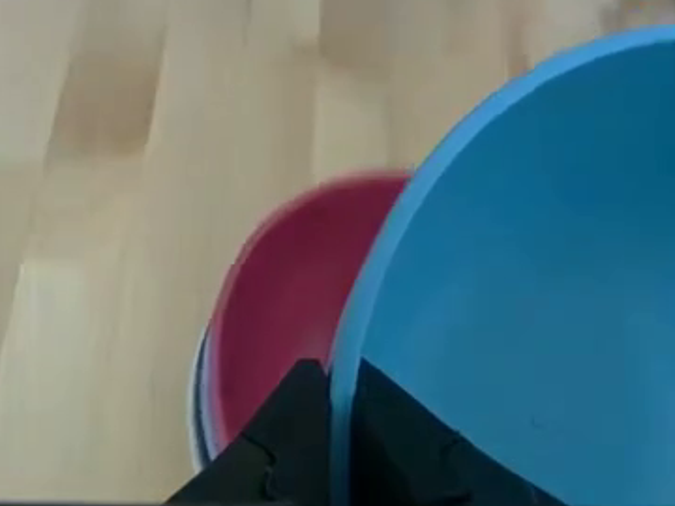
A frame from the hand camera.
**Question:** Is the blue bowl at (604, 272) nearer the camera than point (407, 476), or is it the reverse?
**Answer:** Point (407, 476)

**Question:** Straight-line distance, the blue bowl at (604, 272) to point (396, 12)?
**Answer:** 33.0 cm

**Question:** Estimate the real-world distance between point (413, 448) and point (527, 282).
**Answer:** 8.2 cm

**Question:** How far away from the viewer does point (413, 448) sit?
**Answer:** 7.1 cm

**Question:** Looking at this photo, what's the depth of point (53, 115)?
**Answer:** 30.5 cm

